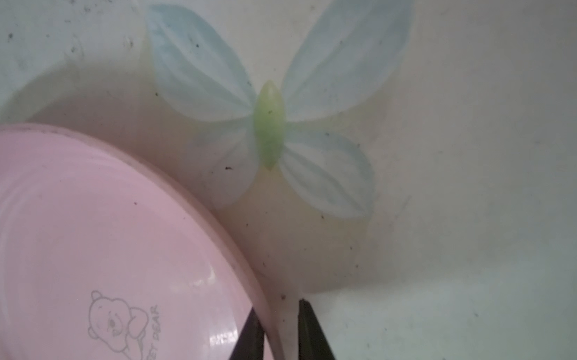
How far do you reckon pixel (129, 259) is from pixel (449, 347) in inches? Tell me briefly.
About 5.9 inches, straight-line.

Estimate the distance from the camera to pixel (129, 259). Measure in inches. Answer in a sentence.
That's 4.4 inches.

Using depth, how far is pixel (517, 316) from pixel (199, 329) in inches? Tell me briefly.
Close to 5.3 inches.

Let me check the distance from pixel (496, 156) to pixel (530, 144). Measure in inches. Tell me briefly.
roughly 0.4 inches

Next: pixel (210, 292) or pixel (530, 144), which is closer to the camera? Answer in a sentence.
That's pixel (530, 144).

